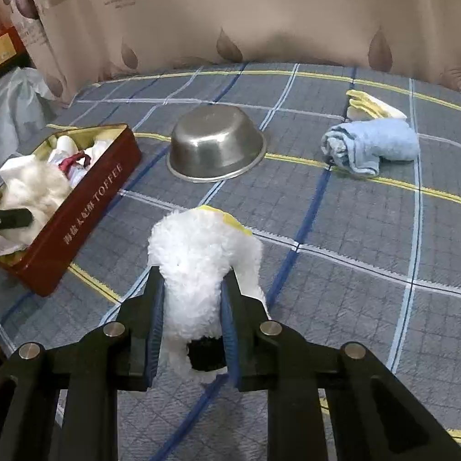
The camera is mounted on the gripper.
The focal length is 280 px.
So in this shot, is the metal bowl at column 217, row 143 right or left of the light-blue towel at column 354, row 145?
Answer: left
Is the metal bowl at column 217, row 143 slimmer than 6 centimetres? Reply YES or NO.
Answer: NO
